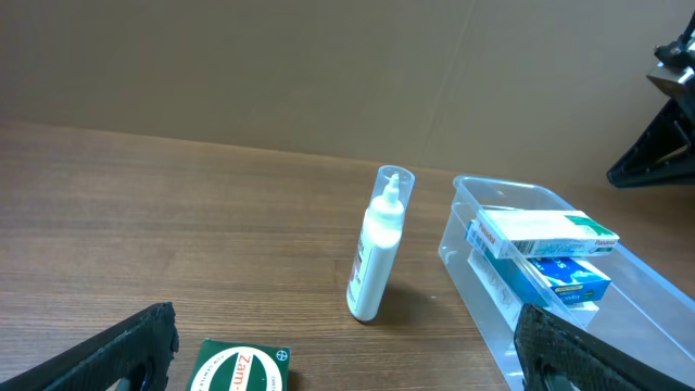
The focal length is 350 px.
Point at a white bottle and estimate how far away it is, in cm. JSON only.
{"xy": [384, 215], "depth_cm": 27.6}
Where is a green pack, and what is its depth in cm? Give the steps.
Pixel: (237, 367)
Edge pixels: (196, 364), (288, 364)
Size in the image = 288 - 196 = 92 px
Actual size ≈ 5.9 cm
Distance = focal length × actual size / size in the image = 350 × 5.9 / 92 = 22.4 cm
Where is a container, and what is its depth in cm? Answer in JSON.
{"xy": [643, 319], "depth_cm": 31.0}
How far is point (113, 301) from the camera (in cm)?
28.3
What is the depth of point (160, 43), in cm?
48.6
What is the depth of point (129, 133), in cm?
54.4
